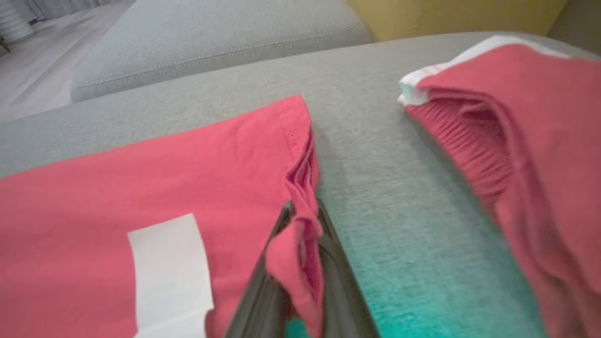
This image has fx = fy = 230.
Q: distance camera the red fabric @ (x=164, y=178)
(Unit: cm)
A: It's about 12.3 cm away.
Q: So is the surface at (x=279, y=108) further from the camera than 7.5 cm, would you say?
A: Yep.
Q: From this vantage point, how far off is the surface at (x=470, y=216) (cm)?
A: Depth: 10.3 cm.
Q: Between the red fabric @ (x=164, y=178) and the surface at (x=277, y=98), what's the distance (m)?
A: Best guess: 0.098 m.
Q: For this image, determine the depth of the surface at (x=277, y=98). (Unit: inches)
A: Around 6.9 in.
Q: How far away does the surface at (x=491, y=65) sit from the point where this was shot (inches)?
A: The surface at (x=491, y=65) sits about 3.8 in away.
